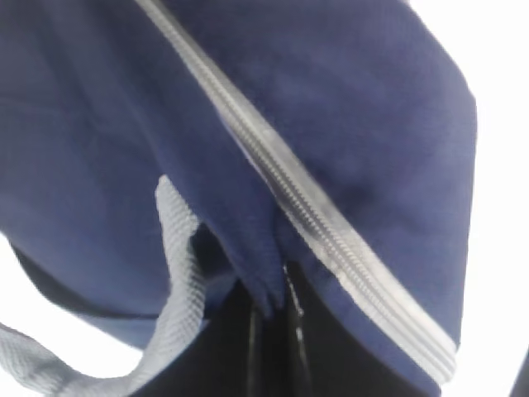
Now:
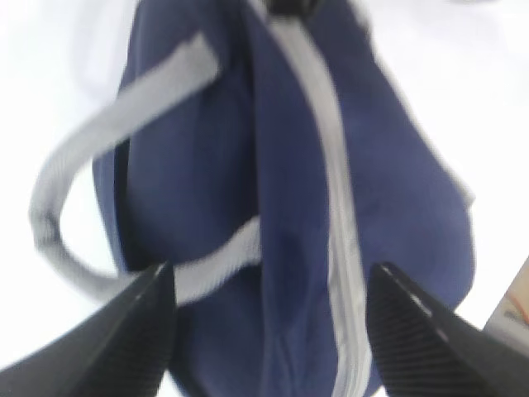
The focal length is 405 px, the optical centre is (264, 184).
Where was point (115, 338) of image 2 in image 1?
on the gripper
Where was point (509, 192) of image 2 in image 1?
out of view
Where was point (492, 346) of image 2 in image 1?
on the gripper
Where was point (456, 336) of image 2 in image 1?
on the gripper
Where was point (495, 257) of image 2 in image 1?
out of view
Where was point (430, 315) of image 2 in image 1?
on the gripper
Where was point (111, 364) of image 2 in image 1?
on the gripper
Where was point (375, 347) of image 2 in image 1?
on the gripper
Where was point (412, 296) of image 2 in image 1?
on the gripper
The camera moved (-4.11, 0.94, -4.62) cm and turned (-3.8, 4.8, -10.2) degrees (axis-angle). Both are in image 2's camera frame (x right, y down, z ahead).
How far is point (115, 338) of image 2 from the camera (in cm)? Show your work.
Same point in image 1: it moves with the camera, so can't triangulate
Depth ≈ 7.8 cm
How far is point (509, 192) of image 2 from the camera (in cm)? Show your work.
Same point in image 1: out of view, so can't triangulate
Depth ≈ 39.4 cm
